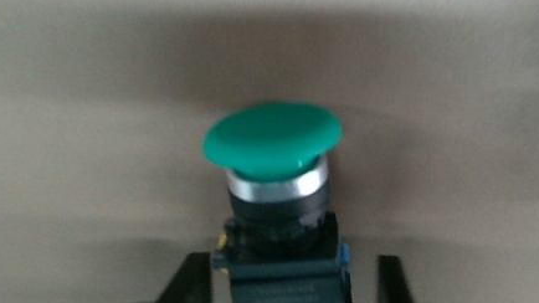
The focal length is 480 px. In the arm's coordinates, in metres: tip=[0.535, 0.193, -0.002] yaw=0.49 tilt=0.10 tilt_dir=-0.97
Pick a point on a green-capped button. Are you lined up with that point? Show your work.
Green-capped button: at (268, 142)
Going straight down, the gripper lands at: (296, 281)
Offset right in the image ≈ -0.005 m
Offset up in the image ≈ 0.056 m
Image right, in the arm's axes = (cos(yaw), sin(yaw)) = (cos(0.49), sin(0.49)) = (0.882, 0.471)
Image up, in the arm's axes = (-sin(yaw), cos(yaw)) = (-0.471, 0.882)
Move = offset right · image right + offset up · image up = -0.005 · (0.882, 0.471) + 0.056 · (-0.471, 0.882) = (-0.031, 0.047) m
Target = tip + move = (0.535, 0.193) + (-0.031, 0.047) = (0.504, 0.240) m
Distance to move = √((-0.031)² + 0.047²) = 0.056 m
Lined up (within 0.02 m)? 0.056 ≥ 0.02, so no
